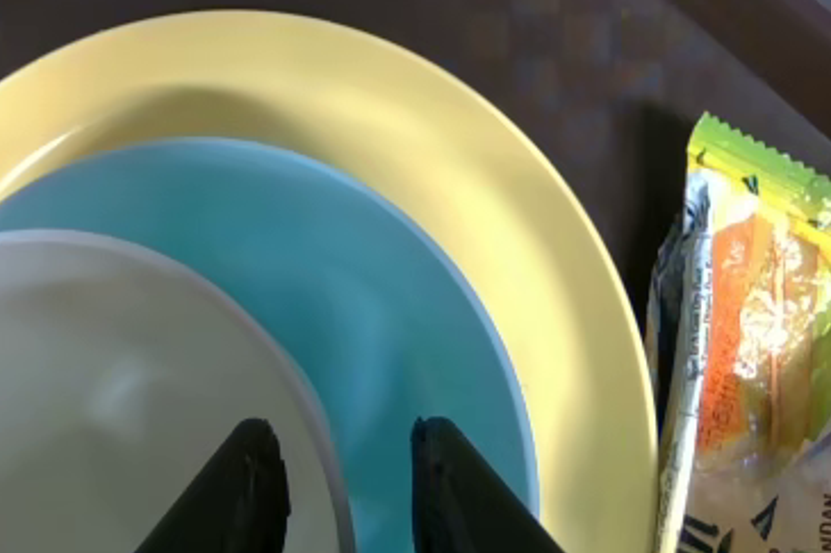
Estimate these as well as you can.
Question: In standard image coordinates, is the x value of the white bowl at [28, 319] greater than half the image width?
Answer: no

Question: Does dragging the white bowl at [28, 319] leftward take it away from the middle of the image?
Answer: yes

